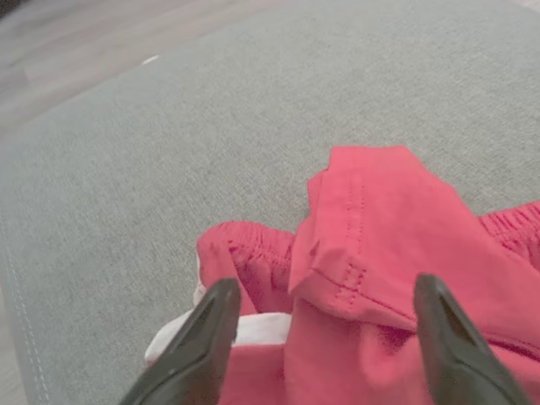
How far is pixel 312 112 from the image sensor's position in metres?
0.327

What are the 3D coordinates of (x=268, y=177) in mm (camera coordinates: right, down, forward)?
(-1, -16, 286)

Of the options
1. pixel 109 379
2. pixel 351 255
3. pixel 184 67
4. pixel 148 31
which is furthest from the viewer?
pixel 148 31

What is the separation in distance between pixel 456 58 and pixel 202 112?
208 mm

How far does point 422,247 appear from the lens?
14.6 centimetres

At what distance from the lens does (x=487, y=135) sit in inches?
10.55

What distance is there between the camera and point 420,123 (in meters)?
0.290

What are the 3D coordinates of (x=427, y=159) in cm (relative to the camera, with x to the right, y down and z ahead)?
(9.7, -2.7, 26.2)

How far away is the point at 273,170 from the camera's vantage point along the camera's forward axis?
0.290 m

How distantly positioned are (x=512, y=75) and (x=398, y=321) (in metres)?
0.270

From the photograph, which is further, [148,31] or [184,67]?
[148,31]

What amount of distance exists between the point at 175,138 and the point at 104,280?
12.6 cm

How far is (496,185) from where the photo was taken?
23.5 cm

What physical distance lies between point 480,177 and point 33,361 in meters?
0.281

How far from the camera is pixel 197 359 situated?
8.0 centimetres

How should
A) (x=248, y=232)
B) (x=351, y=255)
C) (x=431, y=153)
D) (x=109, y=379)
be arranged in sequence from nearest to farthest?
(x=351, y=255)
(x=248, y=232)
(x=109, y=379)
(x=431, y=153)

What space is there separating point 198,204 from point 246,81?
14.5 centimetres

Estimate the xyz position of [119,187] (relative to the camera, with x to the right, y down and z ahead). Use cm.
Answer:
(-10.6, -1.0, 32.4)

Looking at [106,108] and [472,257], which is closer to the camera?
[472,257]

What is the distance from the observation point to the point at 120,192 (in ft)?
1.050

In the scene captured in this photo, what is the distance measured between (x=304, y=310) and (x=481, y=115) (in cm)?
21.8

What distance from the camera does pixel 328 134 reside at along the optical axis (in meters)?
0.304
